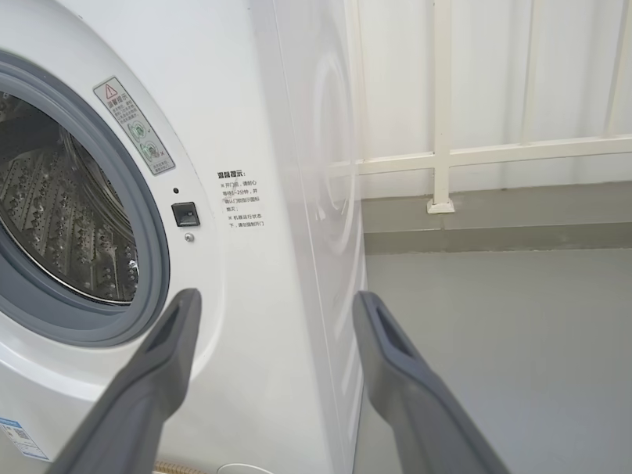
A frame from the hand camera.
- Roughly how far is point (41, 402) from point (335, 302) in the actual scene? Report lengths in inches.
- My estimate is 17.1 inches.
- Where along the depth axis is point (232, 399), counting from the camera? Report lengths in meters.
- 0.390 meters.
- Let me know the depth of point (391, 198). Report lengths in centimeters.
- Roughly 117.9 centimeters from the viewpoint.
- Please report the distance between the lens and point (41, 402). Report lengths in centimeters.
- Somewhere near 48.4 centimeters.
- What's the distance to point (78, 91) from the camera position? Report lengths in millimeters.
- Looks like 275 millimeters.
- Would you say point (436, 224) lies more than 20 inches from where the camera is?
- yes
